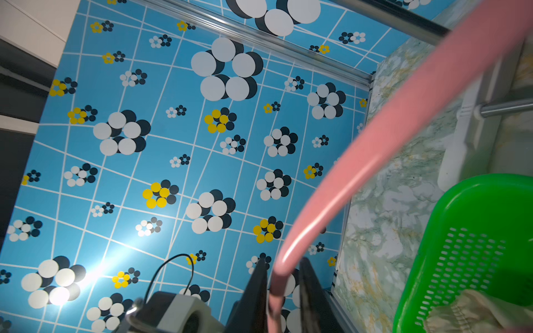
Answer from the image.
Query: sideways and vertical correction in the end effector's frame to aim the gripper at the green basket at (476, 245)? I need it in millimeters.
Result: 237 millimetres to the right; 94 millimetres down.
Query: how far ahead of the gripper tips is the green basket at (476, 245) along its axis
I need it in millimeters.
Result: Roughly 97 millimetres.
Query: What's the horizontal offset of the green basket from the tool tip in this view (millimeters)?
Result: 237 millimetres to the right.
